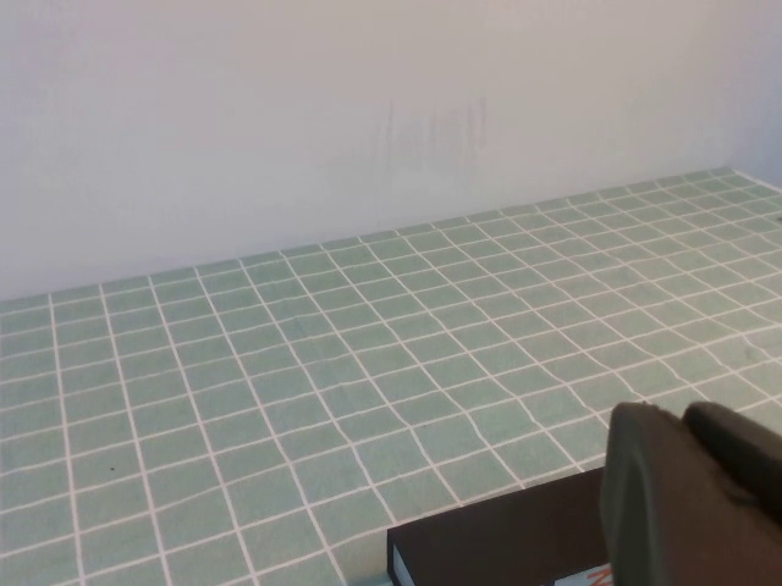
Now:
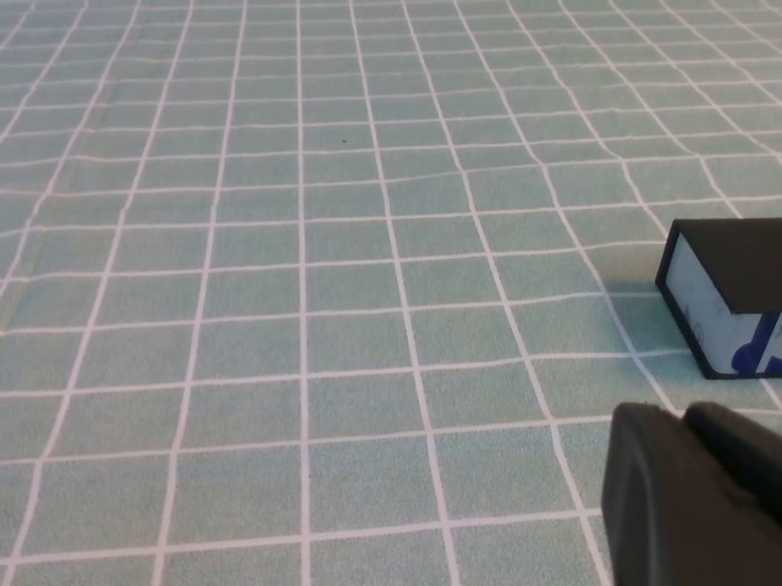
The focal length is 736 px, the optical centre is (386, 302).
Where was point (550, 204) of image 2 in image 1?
[300, 503]
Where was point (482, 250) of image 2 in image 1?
[247, 572]
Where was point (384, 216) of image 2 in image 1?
[158, 553]
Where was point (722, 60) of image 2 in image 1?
[421, 312]
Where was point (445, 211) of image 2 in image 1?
[212, 534]
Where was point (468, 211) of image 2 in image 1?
[232, 528]
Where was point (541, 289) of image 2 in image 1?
out of view
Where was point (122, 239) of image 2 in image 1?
out of view
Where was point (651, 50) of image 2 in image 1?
[367, 309]
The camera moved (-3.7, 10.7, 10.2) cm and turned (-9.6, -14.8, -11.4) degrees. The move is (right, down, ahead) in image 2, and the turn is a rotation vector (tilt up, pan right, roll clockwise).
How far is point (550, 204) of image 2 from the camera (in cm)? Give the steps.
In image 1: (300, 503)
Lens distortion: small
Corrected for the turn = (300, 503) rotated by (9.6, 14.8, 11.4) degrees = (465, 374)
Shift in y = 374 − 204 = 170 px
Pixels from centre = 374 − 302 = 72 px
Depth = (focal length × move down − pixels from centre × move ahead) ÷ shift = (736 × 10.7 − 72 × 10.2) ÷ 170 = (7875.2 − 734.4) ÷ 170 = 7140.8 ÷ 170 = 42.0 cm
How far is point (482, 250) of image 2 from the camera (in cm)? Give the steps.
In image 1: (247, 572)
Lens distortion: small
Corrected for the turn = (247, 572) rotated by (9.6, 14.8, 11.4) degrees = (404, 423)
Shift in y = 423 − 250 = 173 px
Pixels from centre = 423 − 302 = 121 px
Depth = (focal length × move down − pixels from centre × move ahead) ÷ shift = (736 × 10.7 − 121 × 10.2) ÷ 173 = (7875.2 − 1234.2) ÷ 173 = 6641 ÷ 173 = 38.4 cm
